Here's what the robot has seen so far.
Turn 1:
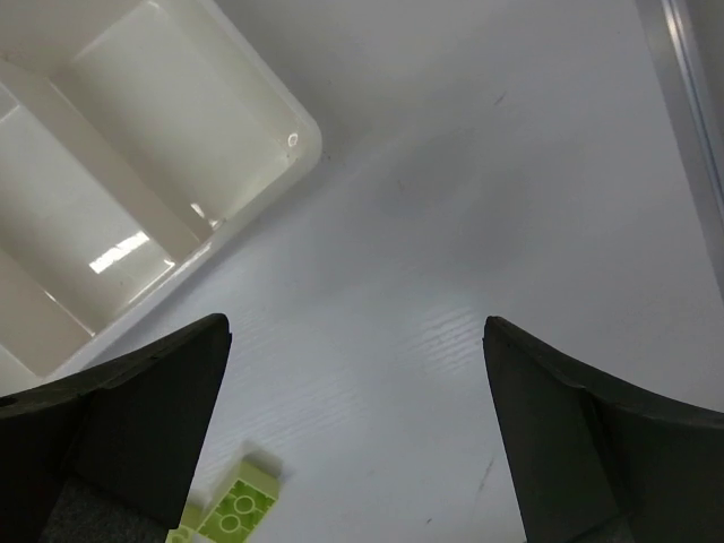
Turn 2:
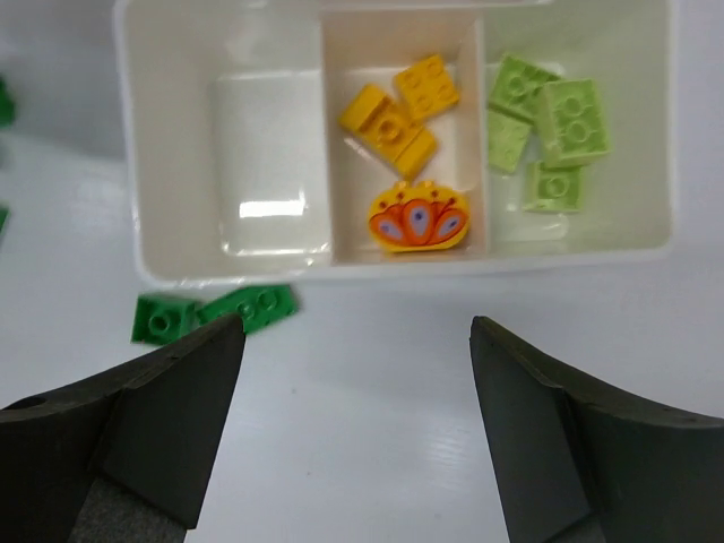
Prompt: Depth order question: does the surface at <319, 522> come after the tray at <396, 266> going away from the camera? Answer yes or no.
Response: yes

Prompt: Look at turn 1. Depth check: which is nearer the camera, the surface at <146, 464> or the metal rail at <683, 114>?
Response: In the depth comparison of the surface at <146, 464> and the metal rail at <683, 114>, the closer one is the surface at <146, 464>.

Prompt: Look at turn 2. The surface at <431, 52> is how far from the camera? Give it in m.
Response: The distance between the lens and the surface at <431, 52> is 0.277 meters.

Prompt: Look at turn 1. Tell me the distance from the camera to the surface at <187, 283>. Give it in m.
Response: The distance between the lens and the surface at <187, 283> is 0.277 meters.

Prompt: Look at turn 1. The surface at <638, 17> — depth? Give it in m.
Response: The surface at <638, 17> lies at roughly 0.293 meters from the camera.

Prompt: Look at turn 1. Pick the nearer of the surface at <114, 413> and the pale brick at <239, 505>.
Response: Between the surface at <114, 413> and the pale brick at <239, 505>, the one that comes first in depth is the surface at <114, 413>.

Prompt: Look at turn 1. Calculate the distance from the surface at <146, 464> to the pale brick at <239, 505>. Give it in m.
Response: The real-world distance between the surface at <146, 464> and the pale brick at <239, 505> is approximately 0.222 meters.

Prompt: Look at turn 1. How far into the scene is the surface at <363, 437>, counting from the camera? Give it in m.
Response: In camera coordinates, the surface at <363, 437> has a depth of 0.314 meters.

